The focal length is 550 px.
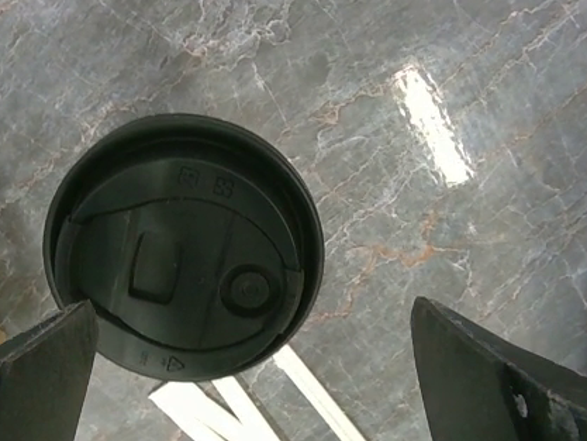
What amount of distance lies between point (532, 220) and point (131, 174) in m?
0.209

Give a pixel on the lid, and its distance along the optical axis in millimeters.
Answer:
(183, 245), 160 millimeters

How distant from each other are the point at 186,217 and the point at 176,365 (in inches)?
1.93

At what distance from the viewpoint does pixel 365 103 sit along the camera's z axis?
0.843 ft

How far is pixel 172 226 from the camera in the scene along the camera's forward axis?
6.21 inches

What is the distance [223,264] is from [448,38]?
15.8 centimetres

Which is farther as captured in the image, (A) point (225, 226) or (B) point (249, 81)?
(B) point (249, 81)

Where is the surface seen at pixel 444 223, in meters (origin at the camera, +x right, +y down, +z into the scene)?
(0.074, 0.002, 0.277)

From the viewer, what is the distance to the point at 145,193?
15.4cm

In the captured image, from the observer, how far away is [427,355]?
0.448ft

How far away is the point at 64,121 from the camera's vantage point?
24.6 centimetres

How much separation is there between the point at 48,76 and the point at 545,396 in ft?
0.763

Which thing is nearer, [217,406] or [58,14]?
[58,14]

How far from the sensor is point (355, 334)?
29.0 cm

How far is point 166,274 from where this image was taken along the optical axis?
0.162 m

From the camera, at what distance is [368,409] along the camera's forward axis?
0.304 meters

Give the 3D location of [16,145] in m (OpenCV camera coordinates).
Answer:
(-0.128, -0.034, 0.247)

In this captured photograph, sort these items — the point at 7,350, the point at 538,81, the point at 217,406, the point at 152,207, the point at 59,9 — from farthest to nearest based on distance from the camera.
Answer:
the point at 217,406
the point at 538,81
the point at 59,9
the point at 152,207
the point at 7,350
